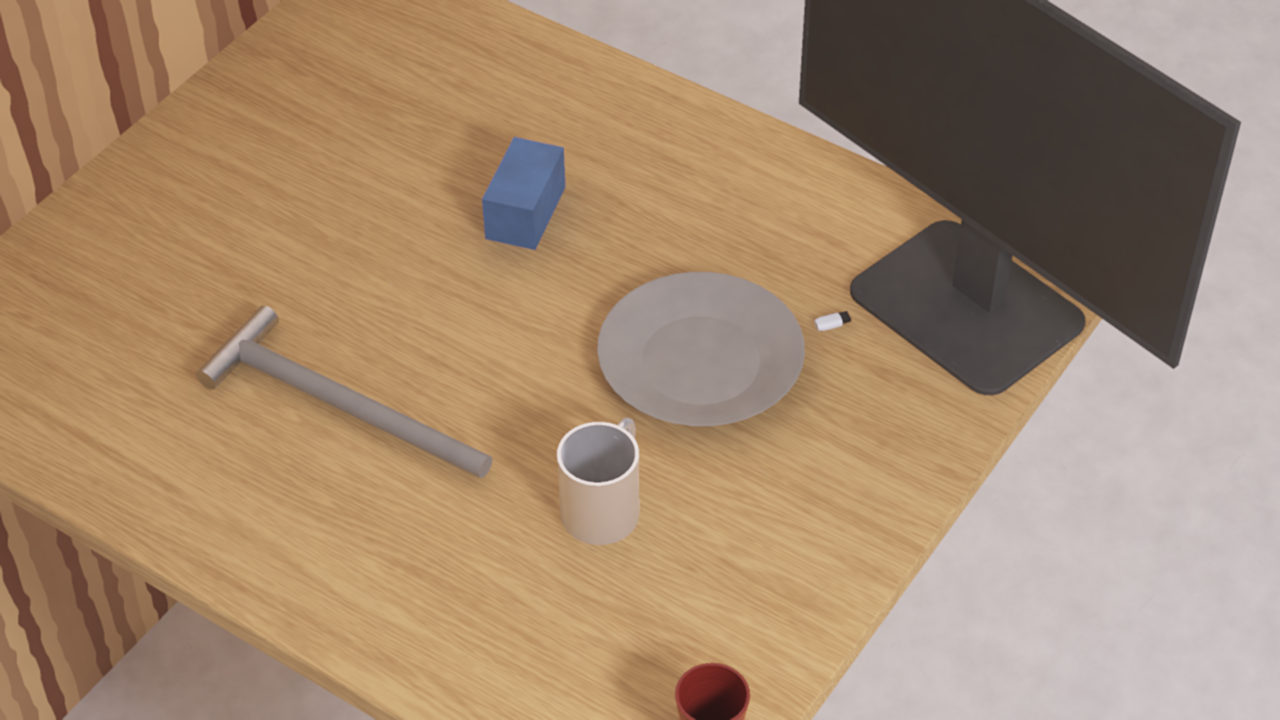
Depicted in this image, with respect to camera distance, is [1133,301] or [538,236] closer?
[1133,301]

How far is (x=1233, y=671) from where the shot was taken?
10.357 ft

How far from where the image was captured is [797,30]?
160.11 inches

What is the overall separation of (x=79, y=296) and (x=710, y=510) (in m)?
0.75

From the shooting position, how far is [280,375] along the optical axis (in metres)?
2.41

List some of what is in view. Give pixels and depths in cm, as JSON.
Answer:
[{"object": "block", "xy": [524, 193], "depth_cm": 252.1}, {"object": "hammer", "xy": [332, 393], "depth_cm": 238.1}]

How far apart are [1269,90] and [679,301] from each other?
1852mm

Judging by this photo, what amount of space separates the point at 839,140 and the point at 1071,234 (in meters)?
1.62

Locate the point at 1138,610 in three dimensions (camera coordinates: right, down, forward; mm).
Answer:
(707, 355, 3226)

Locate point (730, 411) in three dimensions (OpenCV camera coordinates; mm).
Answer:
(94, 54, 2374)

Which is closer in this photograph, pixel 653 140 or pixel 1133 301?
pixel 1133 301

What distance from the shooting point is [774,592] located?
2237mm

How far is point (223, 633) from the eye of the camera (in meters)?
3.21

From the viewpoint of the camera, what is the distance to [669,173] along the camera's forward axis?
8.633 feet

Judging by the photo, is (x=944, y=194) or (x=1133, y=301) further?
(x=944, y=194)

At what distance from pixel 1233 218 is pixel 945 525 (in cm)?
164.2

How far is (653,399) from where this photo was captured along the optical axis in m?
2.39

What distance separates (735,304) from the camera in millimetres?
2477
